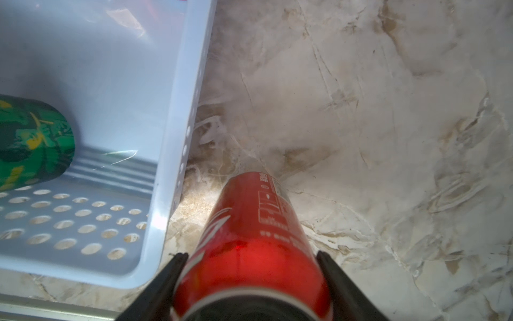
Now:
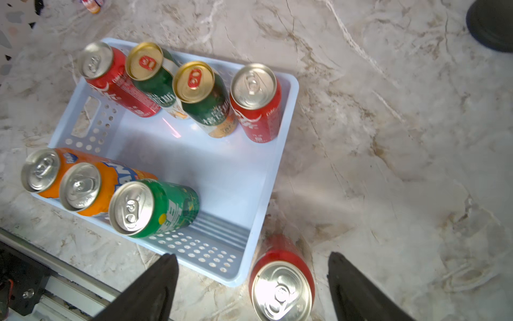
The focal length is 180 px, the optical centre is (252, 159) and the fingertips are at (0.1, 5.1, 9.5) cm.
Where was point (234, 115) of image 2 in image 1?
out of view
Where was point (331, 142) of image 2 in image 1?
[316, 4]
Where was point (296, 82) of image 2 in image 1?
out of view
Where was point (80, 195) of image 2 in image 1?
out of view
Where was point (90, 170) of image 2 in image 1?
out of view
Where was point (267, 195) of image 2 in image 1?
[185, 96]
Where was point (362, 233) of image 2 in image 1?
[349, 157]
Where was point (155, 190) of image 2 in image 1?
out of view
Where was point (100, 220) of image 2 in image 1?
out of view
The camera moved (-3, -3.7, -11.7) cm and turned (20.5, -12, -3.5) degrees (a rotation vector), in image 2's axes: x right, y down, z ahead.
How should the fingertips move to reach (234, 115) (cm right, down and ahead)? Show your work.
Same point in image 1: out of view, so can't triangulate
Depth by eye ≈ 29.8 cm
Right of the camera ≈ -2.9 cm
Down from the camera ≈ -6.7 cm
Offset = (right, down, depth) − fingertips = (-2.9, -6.7, 29.8) − (0.1, 5.1, 9.5) = (-3.0, -11.8, 20.3) cm
Between the fingers? no
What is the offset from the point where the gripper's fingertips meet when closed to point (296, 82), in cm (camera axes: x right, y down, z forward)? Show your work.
Same point in image 1: out of view, so can't triangulate
Depth by eye ≈ 23.7 cm
Right of the camera ≈ 5.8 cm
Down from the camera ≈ -9.4 cm
Offset = (right, down, depth) − fingertips = (5.8, -9.4, 23.7) − (0.1, 5.1, 9.5) = (5.7, -14.5, 14.2) cm
Between the fingers? no
